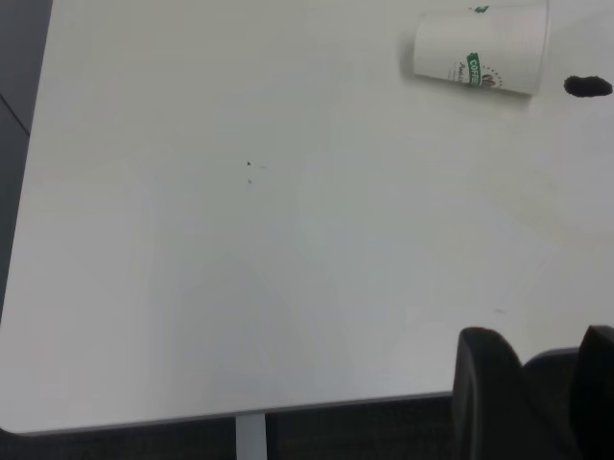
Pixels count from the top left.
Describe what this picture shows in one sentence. A white paper cup with a green logo lies on its side on a white table near a small dark object, with black gripper fingers at the lower right.
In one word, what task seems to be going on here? Cleaning
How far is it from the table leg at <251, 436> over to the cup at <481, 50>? roughly 87.9 centimeters
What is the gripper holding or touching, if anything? Nothing that can be seen
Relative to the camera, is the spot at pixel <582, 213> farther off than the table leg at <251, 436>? No
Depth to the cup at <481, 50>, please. The camera is 55.0 centimeters from the cup at <481, 50>.
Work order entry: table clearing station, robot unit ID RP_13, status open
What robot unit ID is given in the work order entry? RP_13
